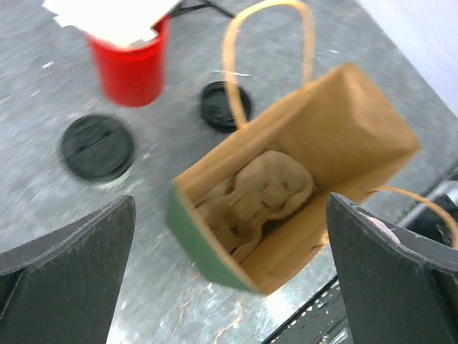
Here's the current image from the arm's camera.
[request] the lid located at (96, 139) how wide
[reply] about 0.083 metres
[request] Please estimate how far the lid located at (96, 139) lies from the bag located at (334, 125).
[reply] about 0.285 metres
